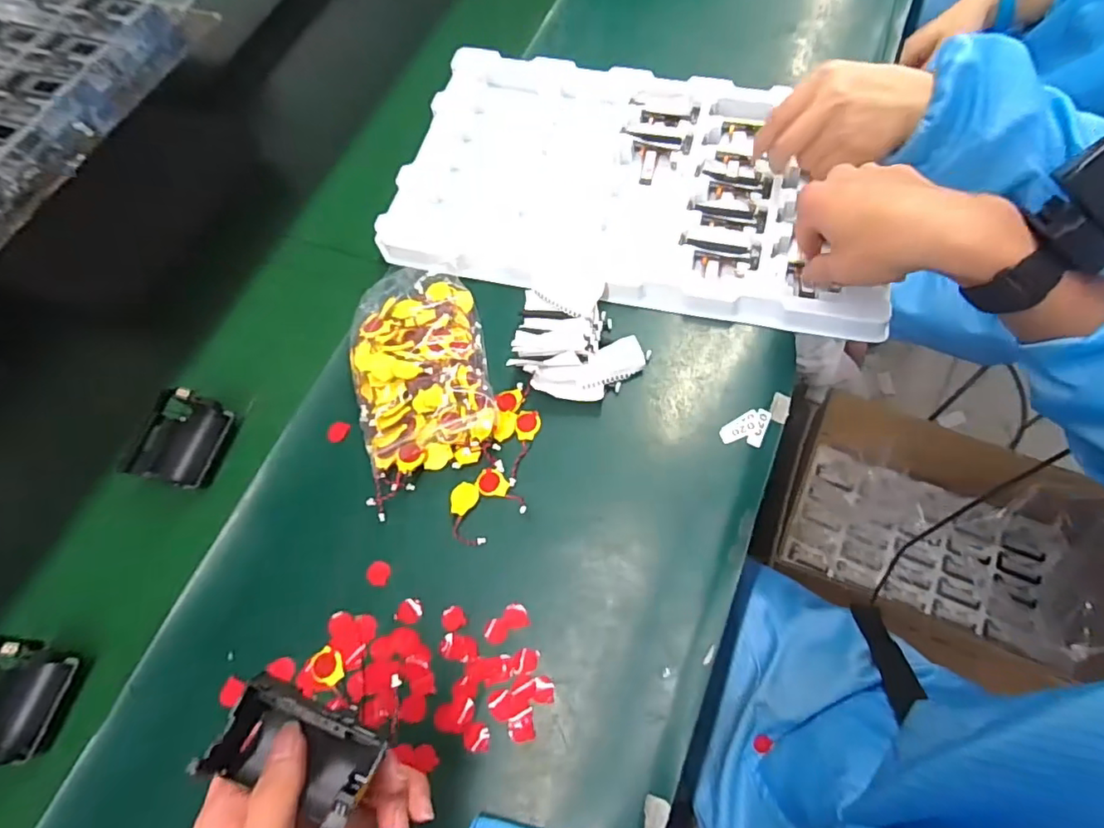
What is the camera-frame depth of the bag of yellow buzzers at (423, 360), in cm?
43.2
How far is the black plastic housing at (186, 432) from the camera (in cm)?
43.0
